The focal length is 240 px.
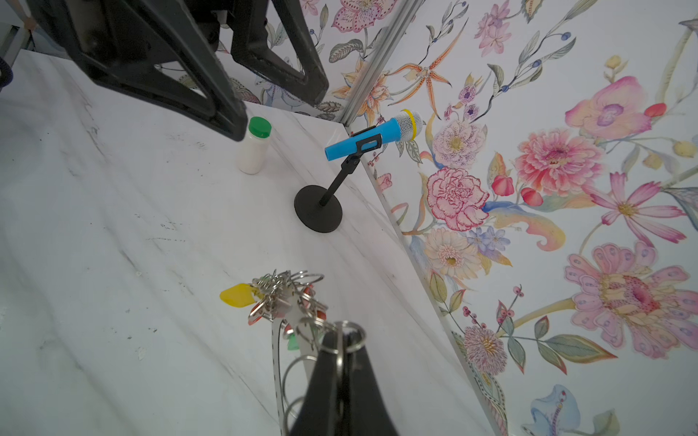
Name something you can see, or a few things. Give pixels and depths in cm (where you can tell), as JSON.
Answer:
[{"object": "keys", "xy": [271, 302]}, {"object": "bottle", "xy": [251, 155], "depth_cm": 48.5}, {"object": "microphone", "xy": [373, 137], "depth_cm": 41.2}]

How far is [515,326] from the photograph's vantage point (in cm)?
48.4

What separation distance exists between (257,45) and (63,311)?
1.166 feet

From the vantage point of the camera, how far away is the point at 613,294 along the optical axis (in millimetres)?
380

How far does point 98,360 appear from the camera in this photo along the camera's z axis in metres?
0.269

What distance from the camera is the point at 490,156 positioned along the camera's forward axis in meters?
0.517

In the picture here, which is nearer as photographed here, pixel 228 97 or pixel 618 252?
pixel 228 97

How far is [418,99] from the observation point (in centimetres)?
65.5

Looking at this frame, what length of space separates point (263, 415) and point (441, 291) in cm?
45.7

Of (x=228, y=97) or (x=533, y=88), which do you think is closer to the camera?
(x=228, y=97)

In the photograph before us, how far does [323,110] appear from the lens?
0.835m

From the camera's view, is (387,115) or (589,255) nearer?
(589,255)

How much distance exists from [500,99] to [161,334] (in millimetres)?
686

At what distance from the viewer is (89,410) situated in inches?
9.76

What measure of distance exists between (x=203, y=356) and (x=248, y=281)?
0.358 ft

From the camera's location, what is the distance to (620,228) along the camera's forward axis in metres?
0.373

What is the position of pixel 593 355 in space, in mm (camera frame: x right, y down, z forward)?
(412, 228, 398)

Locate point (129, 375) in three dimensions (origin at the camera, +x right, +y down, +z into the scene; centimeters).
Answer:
(-23.7, 17.8, 27.4)
